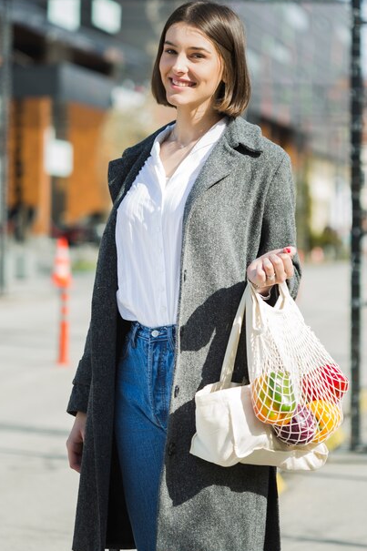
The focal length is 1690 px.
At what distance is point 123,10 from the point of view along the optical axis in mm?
78178

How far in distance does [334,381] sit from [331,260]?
7349 cm

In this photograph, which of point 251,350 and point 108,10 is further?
point 108,10

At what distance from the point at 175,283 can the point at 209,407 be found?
15.3 inches

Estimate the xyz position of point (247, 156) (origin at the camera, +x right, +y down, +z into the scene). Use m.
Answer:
(0.17, -0.31, 4.42)

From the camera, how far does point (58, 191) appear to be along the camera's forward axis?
77.9 m

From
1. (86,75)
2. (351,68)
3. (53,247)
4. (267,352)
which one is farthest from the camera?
(86,75)

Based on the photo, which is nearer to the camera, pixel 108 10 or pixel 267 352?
pixel 267 352

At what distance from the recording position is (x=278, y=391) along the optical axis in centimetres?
405

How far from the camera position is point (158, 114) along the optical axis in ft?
200

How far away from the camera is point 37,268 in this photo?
147 feet

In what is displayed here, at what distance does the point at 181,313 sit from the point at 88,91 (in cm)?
6360

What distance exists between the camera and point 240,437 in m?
4.06

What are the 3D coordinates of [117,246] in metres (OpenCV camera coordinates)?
(-0.18, -0.08, 4.56)

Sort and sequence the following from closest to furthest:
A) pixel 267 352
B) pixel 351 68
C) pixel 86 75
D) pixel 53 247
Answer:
pixel 267 352, pixel 351 68, pixel 53 247, pixel 86 75

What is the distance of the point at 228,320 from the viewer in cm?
428

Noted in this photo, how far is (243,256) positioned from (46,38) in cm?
6474

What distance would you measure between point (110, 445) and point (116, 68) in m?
70.0

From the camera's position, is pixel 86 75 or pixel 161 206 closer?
pixel 161 206

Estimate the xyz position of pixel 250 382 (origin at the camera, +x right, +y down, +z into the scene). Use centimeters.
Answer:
(16, 26, 410)

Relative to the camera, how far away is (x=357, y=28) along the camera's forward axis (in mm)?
10321

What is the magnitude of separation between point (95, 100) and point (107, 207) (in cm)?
491

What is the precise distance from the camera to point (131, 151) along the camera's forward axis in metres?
4.85
